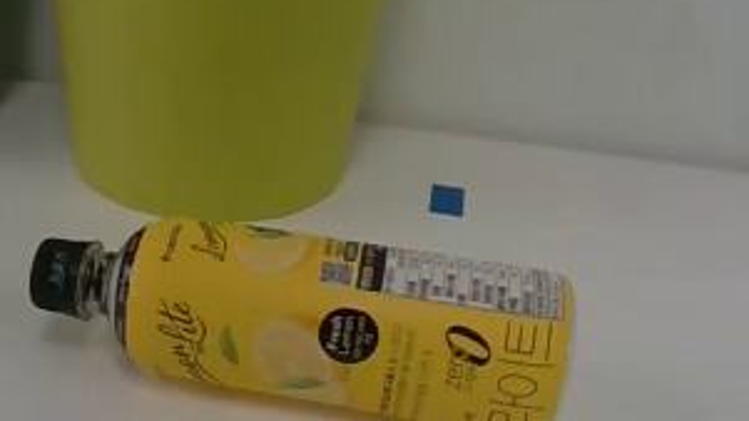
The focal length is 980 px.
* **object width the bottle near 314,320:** 6 centimetres.
